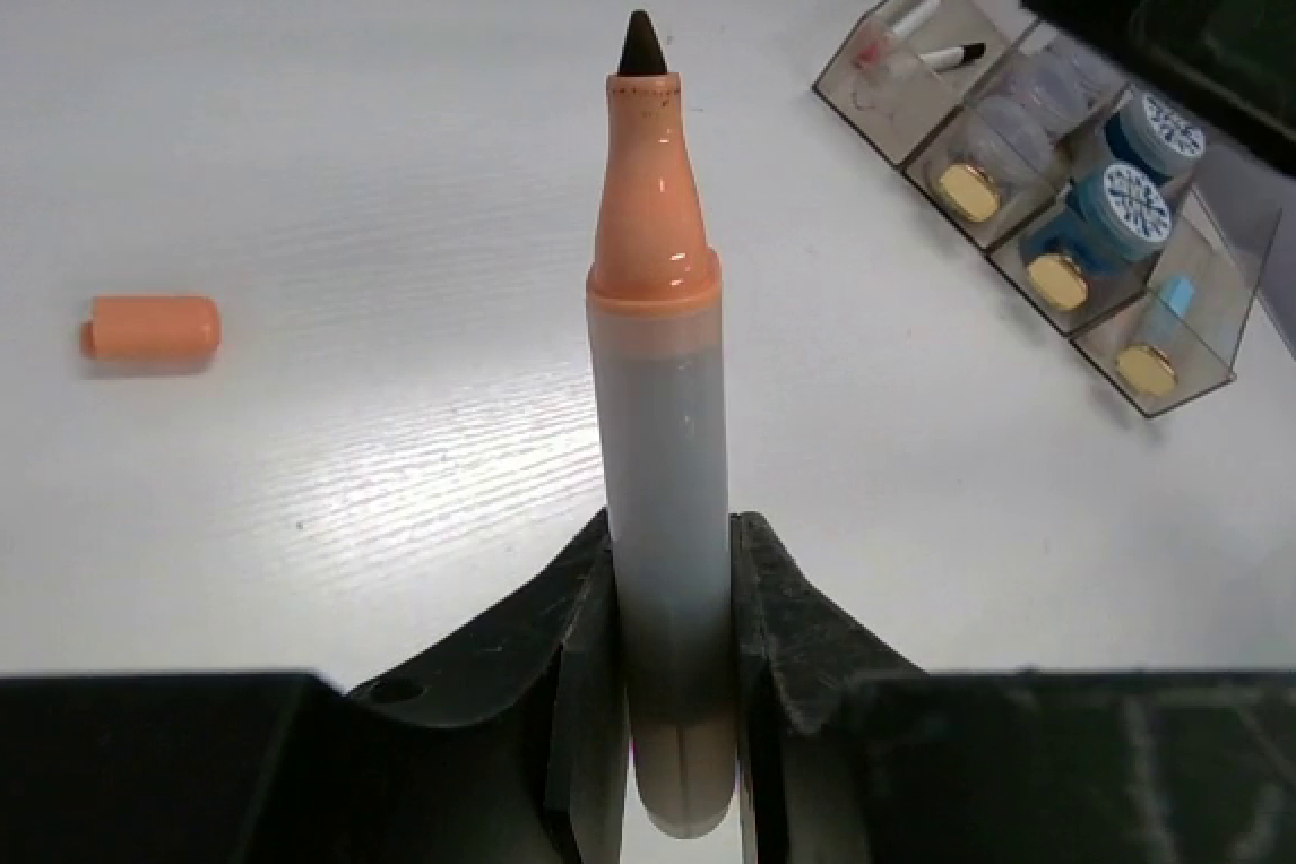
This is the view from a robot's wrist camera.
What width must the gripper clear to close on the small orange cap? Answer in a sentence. To fit around the small orange cap, the fingers should spread 0.9 inches.
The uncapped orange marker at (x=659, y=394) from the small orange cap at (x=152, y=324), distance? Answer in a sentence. Measured point to point, the uncapped orange marker and the small orange cap are 11.9 inches apart.
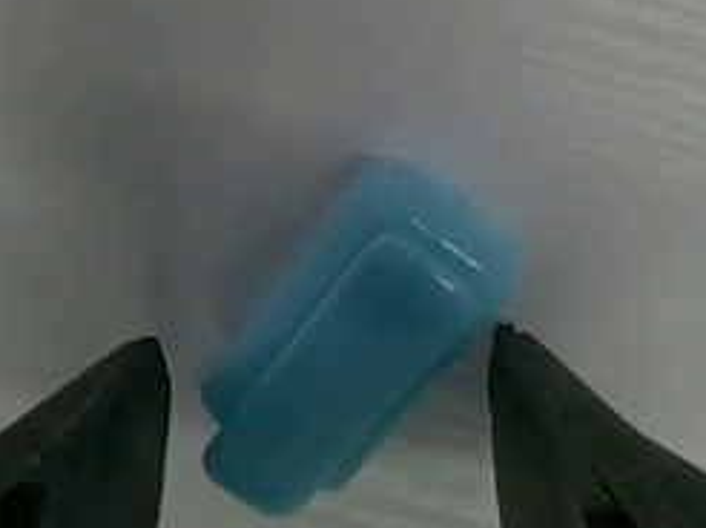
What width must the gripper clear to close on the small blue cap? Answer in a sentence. To fit around the small blue cap, the fingers should spread 0.9 inches.
